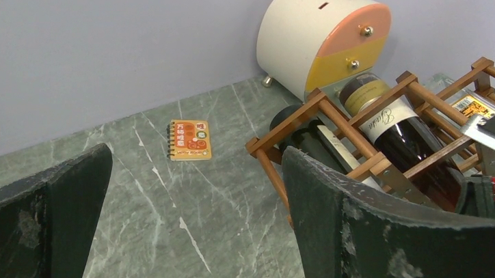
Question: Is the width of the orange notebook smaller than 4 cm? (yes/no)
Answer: No

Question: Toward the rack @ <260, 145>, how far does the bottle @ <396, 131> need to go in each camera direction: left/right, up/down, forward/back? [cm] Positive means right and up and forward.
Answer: [-20.6, -1.6, -3.4]

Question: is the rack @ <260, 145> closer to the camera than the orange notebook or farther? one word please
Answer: closer

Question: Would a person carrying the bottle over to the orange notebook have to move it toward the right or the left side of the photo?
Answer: left

